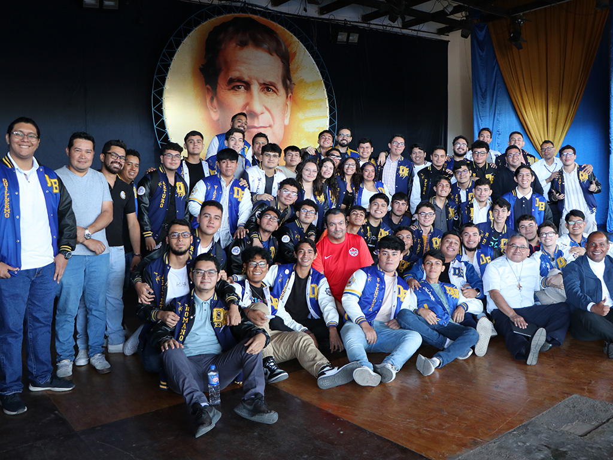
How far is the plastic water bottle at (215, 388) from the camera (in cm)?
293.4
